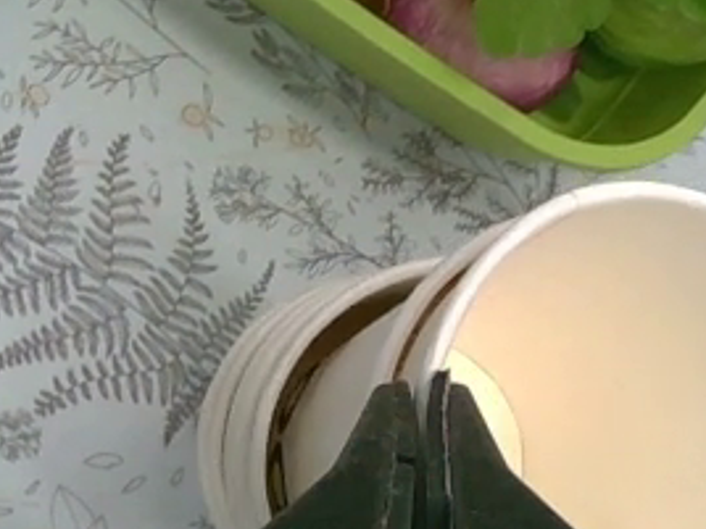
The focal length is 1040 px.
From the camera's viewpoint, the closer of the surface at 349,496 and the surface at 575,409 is the surface at 349,496.
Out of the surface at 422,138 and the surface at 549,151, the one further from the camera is the surface at 422,138.
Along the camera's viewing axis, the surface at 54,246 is 37.9 cm out.
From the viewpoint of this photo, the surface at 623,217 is 17.2 cm away.
